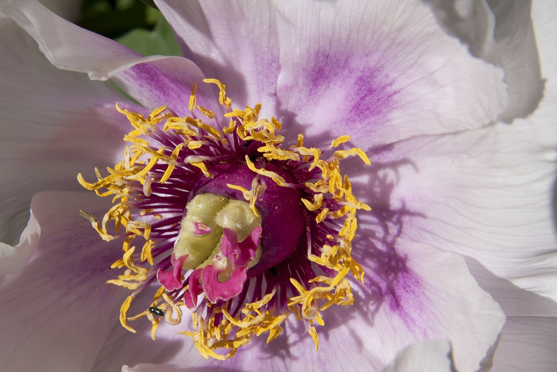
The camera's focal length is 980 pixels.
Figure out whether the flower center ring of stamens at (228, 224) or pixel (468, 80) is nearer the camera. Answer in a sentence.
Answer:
That would be pixel (468, 80).
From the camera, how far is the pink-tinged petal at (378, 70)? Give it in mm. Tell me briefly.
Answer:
Roughly 180 mm.
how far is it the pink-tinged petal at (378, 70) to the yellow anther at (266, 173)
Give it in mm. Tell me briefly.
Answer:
Around 30 mm, point to point.
